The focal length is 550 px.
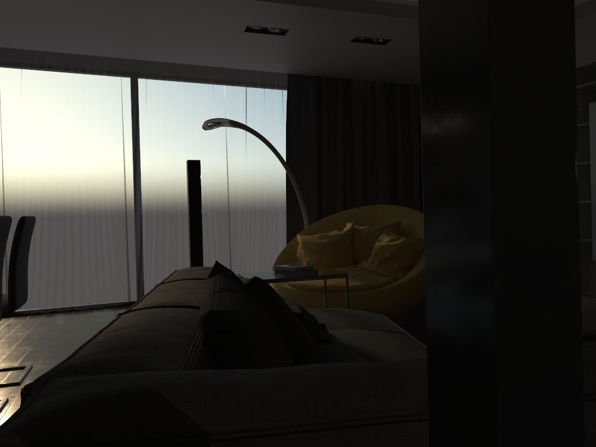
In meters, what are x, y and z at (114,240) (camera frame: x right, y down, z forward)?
(-1.92, 0.18, 6.07)

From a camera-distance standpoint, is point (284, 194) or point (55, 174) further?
point (284, 194)

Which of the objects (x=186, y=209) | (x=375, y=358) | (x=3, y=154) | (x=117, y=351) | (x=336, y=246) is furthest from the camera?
(x=186, y=209)

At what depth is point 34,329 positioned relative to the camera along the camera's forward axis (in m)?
5.01

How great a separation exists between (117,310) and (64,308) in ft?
1.73

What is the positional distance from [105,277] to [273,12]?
3335mm

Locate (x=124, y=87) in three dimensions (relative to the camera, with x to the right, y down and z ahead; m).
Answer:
(-1.82, -1.45, 6.07)

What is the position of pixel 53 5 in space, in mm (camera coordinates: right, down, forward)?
(-1766, -1591, 4216)

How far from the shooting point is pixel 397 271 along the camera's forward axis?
14.4 feet

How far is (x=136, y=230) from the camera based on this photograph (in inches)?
242

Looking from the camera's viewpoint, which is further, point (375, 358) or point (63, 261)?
point (63, 261)

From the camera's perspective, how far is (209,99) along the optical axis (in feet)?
21.0

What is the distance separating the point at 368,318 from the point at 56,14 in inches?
136

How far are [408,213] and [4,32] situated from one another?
3743 millimetres

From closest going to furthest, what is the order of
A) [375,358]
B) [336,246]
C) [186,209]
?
1. [375,358]
2. [336,246]
3. [186,209]

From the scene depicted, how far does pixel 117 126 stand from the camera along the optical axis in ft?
19.8

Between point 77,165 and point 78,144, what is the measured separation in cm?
21

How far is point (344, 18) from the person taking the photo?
14.5 feet

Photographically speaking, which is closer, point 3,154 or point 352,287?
point 352,287

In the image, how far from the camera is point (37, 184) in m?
5.78

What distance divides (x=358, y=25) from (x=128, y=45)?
2.12m

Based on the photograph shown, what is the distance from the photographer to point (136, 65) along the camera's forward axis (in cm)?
611

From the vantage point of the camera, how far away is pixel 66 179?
19.3 feet
